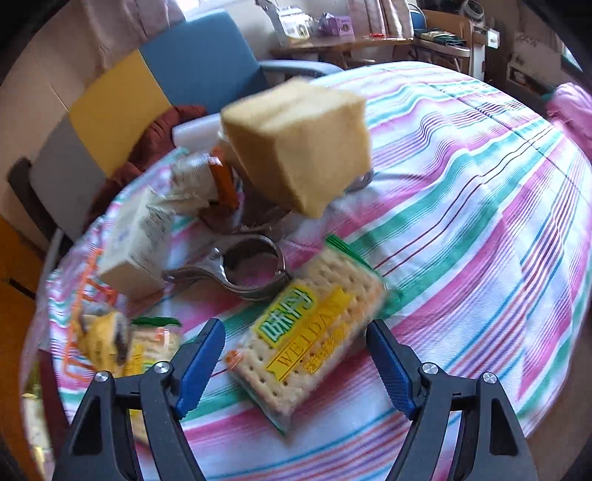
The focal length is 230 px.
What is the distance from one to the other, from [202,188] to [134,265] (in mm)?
82

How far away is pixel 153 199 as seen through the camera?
0.599 feet

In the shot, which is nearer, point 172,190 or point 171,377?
point 171,377

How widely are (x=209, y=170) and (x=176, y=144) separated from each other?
0.062 m

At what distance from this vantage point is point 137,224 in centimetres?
15.8

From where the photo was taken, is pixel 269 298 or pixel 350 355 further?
pixel 269 298

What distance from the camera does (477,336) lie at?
9.4 cm

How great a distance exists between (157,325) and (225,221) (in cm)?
9.8

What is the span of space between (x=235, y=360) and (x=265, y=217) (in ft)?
0.330

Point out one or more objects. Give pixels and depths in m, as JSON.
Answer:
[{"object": "yellow sponge", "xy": [300, 144], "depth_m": 0.098}, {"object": "white box", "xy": [137, 252], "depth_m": 0.150}]

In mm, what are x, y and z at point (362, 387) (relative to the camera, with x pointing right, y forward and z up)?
(36, 104, -68)

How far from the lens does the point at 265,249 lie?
6.18 inches

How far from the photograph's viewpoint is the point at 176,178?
16.5 cm

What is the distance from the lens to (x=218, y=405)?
11.7 centimetres

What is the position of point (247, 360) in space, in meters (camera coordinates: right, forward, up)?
(-0.024, 0.106, -0.051)

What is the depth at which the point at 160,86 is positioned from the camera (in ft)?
1.740

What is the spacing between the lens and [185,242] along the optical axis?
200 millimetres

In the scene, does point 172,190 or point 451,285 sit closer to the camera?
point 451,285
